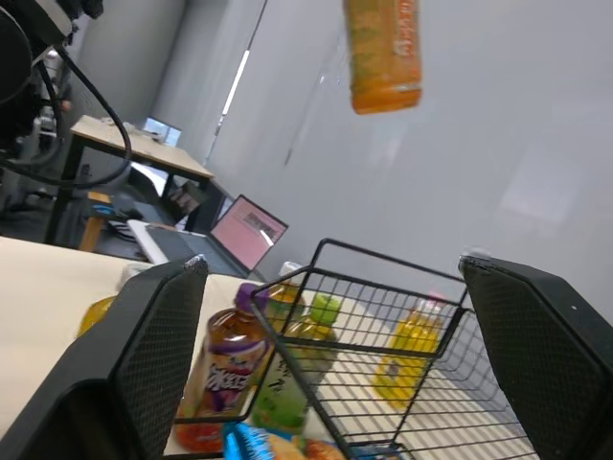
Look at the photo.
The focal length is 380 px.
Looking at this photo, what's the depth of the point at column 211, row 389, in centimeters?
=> 31.6 cm
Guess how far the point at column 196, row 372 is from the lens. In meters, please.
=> 0.327 m
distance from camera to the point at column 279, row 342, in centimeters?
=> 21.1 cm
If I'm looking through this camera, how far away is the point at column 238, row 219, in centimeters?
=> 131.8 cm
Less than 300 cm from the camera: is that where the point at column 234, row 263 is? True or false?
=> True
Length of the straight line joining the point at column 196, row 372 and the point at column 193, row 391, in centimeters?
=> 1.7 cm
